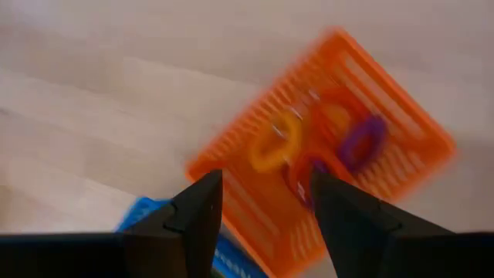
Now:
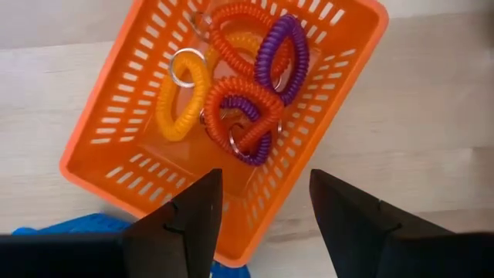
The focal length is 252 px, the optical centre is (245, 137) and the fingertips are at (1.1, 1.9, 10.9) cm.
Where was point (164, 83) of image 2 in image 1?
[263, 125]
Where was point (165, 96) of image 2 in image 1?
[262, 135]
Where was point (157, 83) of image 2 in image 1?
[258, 122]
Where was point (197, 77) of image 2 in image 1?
[293, 133]
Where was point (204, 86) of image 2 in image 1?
[295, 141]
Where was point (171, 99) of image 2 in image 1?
[265, 139]
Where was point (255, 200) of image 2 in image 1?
[303, 239]
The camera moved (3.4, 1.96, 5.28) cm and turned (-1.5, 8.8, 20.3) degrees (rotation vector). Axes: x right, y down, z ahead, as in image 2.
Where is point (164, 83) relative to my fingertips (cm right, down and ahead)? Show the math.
Match in image 1: (263, 125)
Lens distortion: small
Without the rotation = (263, 125) rotated by (1.5, -8.8, -20.3) degrees = (219, 120)
Parallax in x = 219 - 164 = 55 px
Pixels from centre = 219 - 245 = -26 px
Depth = (focal length * move right - pixels from centre * move ahead) / parallax = (252 * 3.4 - (-26) * 5.28) / 55 = (856.8 - (-137.28)) / 55 = 994.08 / 55 = 18.1 cm
Right of the camera = (x - centre x) * depth / focal length = (164 - 245) * 18.1 / 252 = -5.8 cm
Down from the camera = (y - centre y) * depth / focal length = (83 - 137) * 18.1 / 252 = -3.9 cm
Offset = (right, down, depth) - fingertips = (-5.8, -3.9, 18.1) - (1.1, 1.9, 10.9) = (-6.9, -5.8, 7.2) cm
Would the fingertips close on that exact spot? no
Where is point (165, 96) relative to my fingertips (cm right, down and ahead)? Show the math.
Match in image 1: (262, 135)
Lens distortion: small
Without the rotation = (262, 135) rotated by (1.5, -8.8, -20.3) degrees = (221, 130)
Parallax in x = 221 - 165 = 56 px
Pixels from centre = 221 - 245 = -24 px
Depth = (focal length * move right - pixels from centre * move ahead) / parallax = (252 * 3.4 - (-24) * 5.28) / 56 = (856.8 - (-126.72)) / 56 = 983.52 / 56 = 17.6 cm
Right of the camera = (x - centre x) * depth / focal length = (165 - 245) * 17.6 / 252 = -5.6 cm
Down from the camera = (y - centre y) * depth / focal length = (96 - 137) * 17.6 / 252 = -2.9 cm
Offset = (right, down, depth) - fingertips = (-5.6, -2.9, 17.6) - (1.1, 1.9, 10.9) = (-6.7, -4.8, 6.7) cm
Would the fingertips close on that exact spot? no
